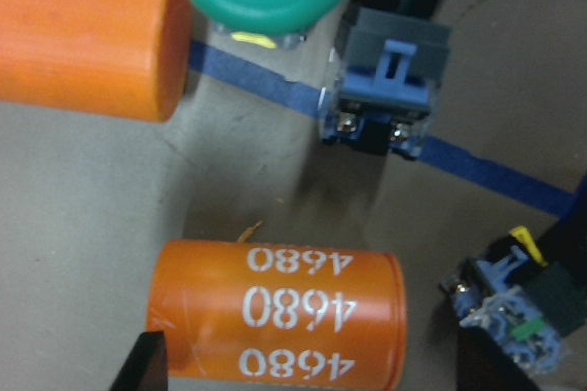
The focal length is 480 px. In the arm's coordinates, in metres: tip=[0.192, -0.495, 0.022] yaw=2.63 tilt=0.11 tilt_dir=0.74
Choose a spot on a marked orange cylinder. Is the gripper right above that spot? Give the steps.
Marked orange cylinder: at (278, 316)
Going straight down, the gripper lands at: (307, 339)
Gap right in the picture ≈ -0.009 m
Gap up in the picture ≈ 0.018 m
Picture right, in the arm's axes = (cos(yaw), sin(yaw)) = (cos(2.63), sin(2.63)) = (-0.872, 0.490)
Picture up, in the arm's axes = (-sin(yaw), cos(yaw)) = (-0.490, -0.872)
Move = gap right * picture right + gap up * picture up = -0.009 * (-0.872, 0.490) + 0.018 * (-0.490, -0.872) = (-0.001, -0.020) m
Goal = tip + move = (0.192, -0.495) + (-0.001, -0.020) = (0.191, -0.515) m
Length of the move = sqrt((-0.001)^2 + (-0.020)^2) = 0.02002 m
Lined up (within 0.02 m)? 0.02002 >= 0.02, so no
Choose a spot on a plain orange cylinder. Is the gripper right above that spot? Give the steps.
Plain orange cylinder: at (51, 27)
Going straight down, the gripper lands at: (307, 339)
Gap right in the picture ≈ -0.067 m
Gap up in the picture ≈ 0.102 m
Picture right, in the arm's axes = (cos(yaw), sin(yaw)) = (cos(2.63), sin(2.63)) = (-0.872, 0.490)
Picture up, in the arm's axes = (-sin(yaw), cos(yaw)) = (-0.490, -0.872)
Move = gap right * picture right + gap up * picture up = -0.067 * (-0.872, 0.490) + 0.102 * (-0.490, -0.872) = (0.008, -0.122) m
Goal = tip + move = (0.192, -0.495) + (0.008, -0.122) = (0.200, -0.617) m
Length of the move = sqrt(0.008^2 + (-0.122)^2) = 0.122 m
Lined up (within 0.02 m)? 0.122 >= 0.02, so no
